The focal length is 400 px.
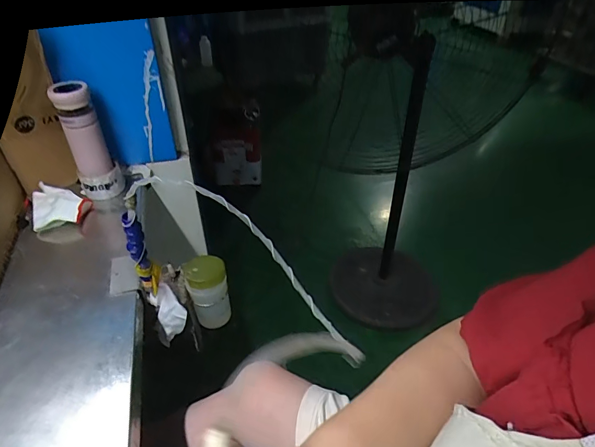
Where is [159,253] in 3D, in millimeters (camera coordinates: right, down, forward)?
(-386, 82, 1119)

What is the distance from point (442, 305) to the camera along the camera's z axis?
5.479 feet

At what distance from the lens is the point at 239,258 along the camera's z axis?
1326mm

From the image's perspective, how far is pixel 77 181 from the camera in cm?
88.8

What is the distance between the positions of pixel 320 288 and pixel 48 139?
103.4 cm

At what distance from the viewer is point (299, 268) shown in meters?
1.594

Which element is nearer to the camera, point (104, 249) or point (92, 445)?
point (92, 445)

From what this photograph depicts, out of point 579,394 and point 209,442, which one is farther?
point 209,442

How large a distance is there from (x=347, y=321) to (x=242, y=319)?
38.9cm

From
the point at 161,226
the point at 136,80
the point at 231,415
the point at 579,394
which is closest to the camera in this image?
the point at 579,394

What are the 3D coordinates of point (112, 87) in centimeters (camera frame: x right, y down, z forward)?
(-39.2, -28.8, 84.8)

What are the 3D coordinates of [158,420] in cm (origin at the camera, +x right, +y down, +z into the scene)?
(-26.5, 37.4, 76.5)

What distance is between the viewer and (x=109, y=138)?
0.926 m

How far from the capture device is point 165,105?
0.910 meters

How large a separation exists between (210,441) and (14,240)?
2.445 feet

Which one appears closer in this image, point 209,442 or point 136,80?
point 209,442

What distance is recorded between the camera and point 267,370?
0.618m

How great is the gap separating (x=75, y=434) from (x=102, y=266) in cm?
28.9

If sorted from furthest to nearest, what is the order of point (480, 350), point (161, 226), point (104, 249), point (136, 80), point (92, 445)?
point (161, 226) → point (136, 80) → point (104, 249) → point (92, 445) → point (480, 350)

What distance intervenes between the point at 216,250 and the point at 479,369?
1.101 m

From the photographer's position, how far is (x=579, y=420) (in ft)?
0.596

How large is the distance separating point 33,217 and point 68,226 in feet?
0.245

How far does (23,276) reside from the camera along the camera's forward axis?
691mm
